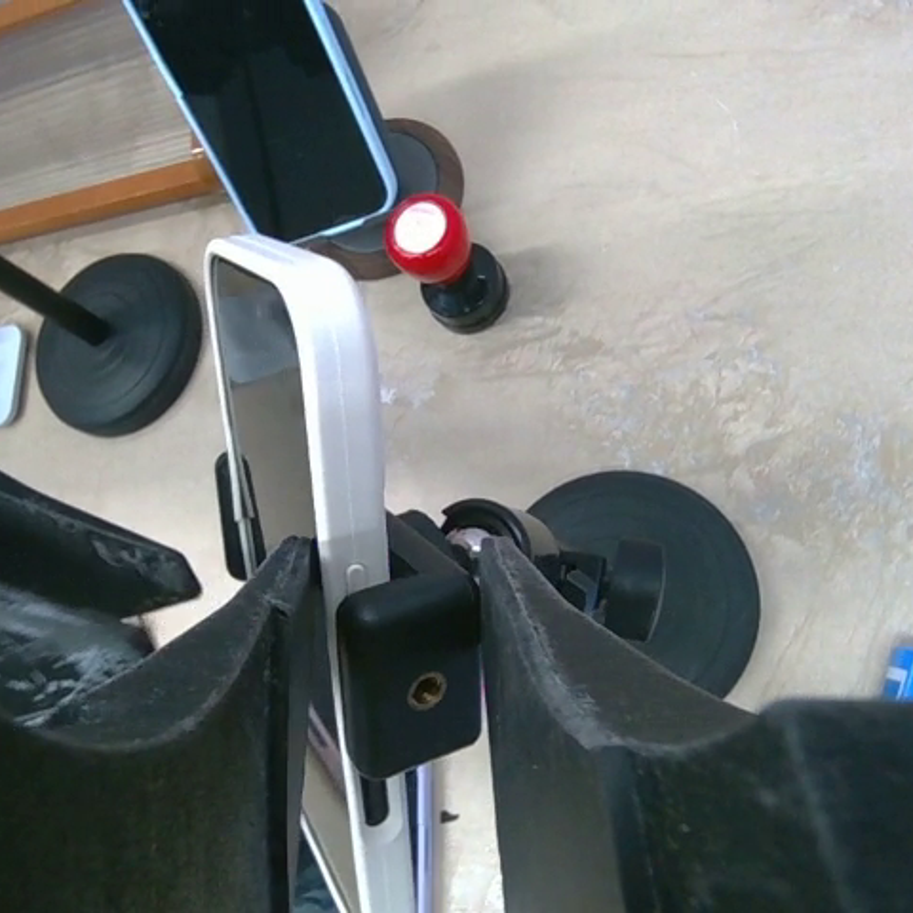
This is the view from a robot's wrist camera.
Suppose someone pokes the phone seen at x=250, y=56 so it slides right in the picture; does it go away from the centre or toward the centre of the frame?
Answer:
toward the centre
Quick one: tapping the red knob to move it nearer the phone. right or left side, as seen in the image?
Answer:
right
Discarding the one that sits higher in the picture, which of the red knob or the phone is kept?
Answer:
the red knob
